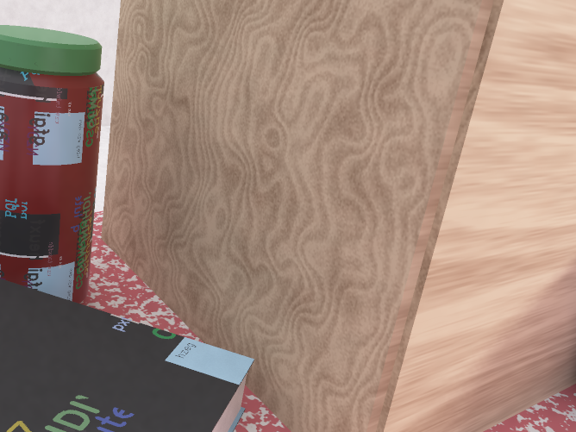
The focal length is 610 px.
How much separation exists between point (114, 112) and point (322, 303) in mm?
223

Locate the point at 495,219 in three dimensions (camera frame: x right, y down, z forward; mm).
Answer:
(81, 1, 241)

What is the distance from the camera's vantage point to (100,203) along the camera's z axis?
271.7 centimetres

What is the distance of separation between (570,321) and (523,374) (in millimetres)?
40

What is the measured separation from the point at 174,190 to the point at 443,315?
0.576 feet

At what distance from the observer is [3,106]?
28.3 cm

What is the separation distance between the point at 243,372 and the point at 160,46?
0.19 meters

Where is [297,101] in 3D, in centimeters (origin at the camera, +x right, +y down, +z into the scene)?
(0.4, -4.9, 26.3)

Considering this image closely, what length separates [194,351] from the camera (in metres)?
0.28

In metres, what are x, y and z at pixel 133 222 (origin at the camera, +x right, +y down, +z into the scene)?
(-0.102, 0.005, 0.399)

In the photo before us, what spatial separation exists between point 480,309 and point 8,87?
0.768 feet

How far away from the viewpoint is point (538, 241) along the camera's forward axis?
272 millimetres

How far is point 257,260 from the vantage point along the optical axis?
29.6 cm

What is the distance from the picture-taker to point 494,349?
11.24 inches

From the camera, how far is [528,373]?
0.32m

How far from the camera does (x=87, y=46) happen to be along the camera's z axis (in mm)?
294

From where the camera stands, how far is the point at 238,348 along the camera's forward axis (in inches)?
12.40
